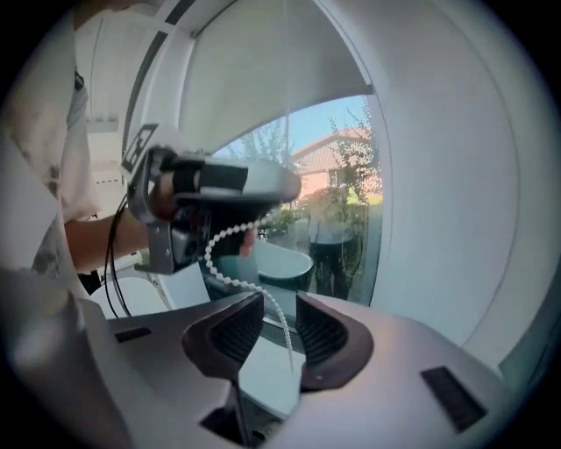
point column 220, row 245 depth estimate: 144 millimetres
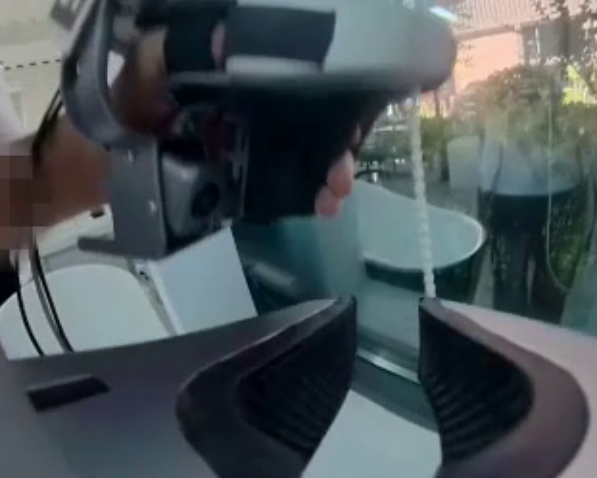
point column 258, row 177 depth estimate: 152 millimetres
